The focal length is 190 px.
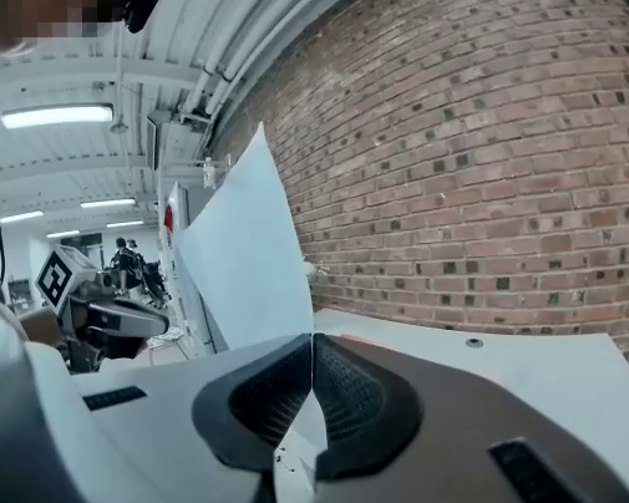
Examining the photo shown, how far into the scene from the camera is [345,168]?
2.671ft

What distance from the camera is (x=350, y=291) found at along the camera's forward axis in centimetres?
90.6

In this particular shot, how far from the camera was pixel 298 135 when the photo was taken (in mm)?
994

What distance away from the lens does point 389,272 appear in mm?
747

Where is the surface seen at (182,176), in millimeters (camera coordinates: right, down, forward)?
(-1181, -667, 1409)

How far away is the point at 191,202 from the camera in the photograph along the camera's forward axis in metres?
0.873

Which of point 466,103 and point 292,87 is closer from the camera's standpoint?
point 466,103

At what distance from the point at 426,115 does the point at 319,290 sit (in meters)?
0.971

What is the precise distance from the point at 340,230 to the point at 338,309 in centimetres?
41.9

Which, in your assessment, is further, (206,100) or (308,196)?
(206,100)

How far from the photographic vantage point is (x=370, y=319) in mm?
818

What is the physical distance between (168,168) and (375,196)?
1651 millimetres

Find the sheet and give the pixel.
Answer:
(242, 254)

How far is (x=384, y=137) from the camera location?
2.161ft

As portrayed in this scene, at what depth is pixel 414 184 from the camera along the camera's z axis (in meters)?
0.618

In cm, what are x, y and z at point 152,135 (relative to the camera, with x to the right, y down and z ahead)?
(-193.0, -137.2, 159.4)

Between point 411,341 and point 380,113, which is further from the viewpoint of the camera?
point 380,113

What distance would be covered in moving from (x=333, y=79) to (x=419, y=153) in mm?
630
